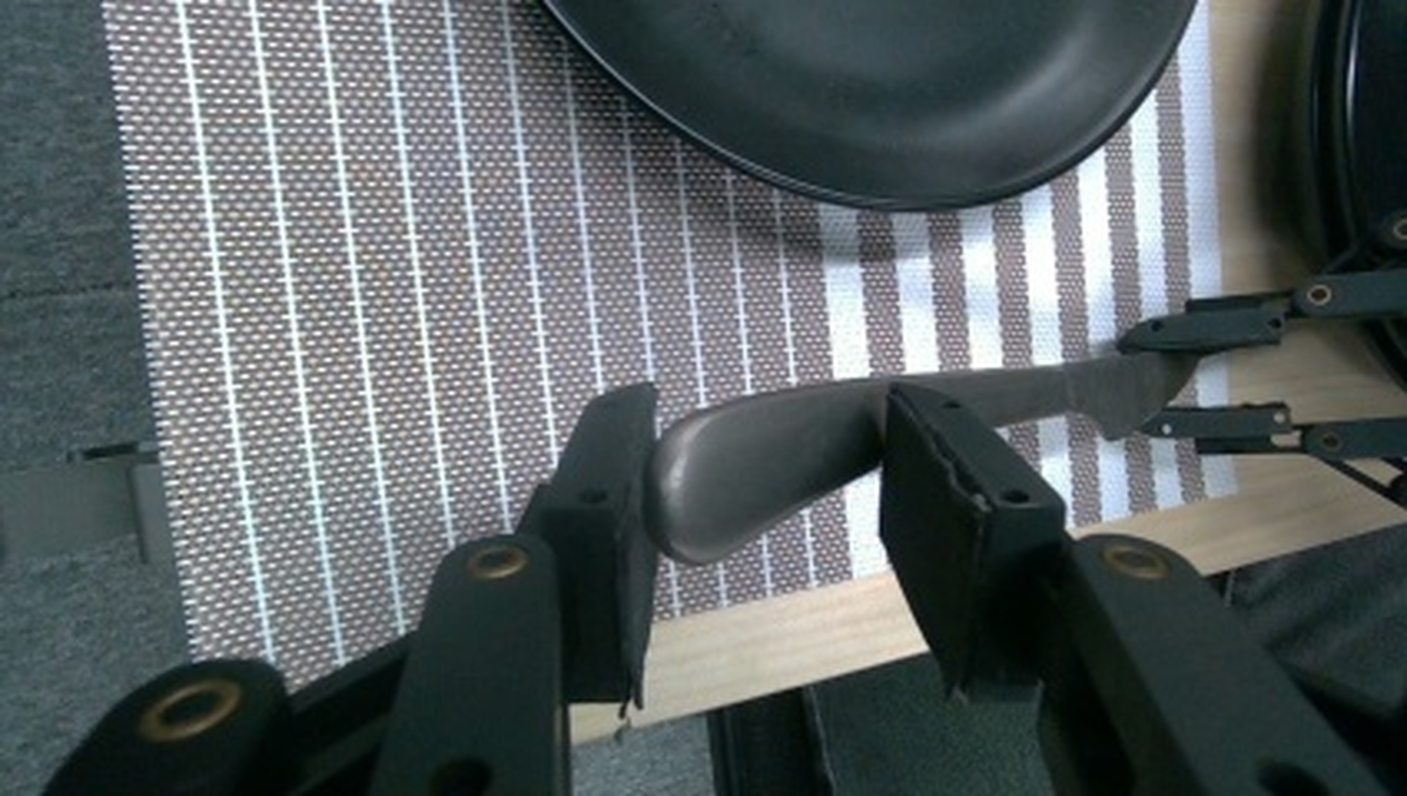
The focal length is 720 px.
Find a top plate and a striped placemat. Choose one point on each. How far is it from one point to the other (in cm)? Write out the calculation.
Top plate: pixel (887, 104), depth ≈ 18.4 cm
Striped placemat: pixel (446, 250), depth ≈ 16.2 cm
Gap across the image ≈ 11.3 cm
Depth gap = 18.4 - 16.2 = 2.2 cm
Straight-line distance = √(gap across the image² + depth gap²) = √(11.3² + 2.2²) = 11.5 cm
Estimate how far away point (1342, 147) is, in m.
0.208
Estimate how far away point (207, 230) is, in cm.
14.6
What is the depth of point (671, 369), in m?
0.180
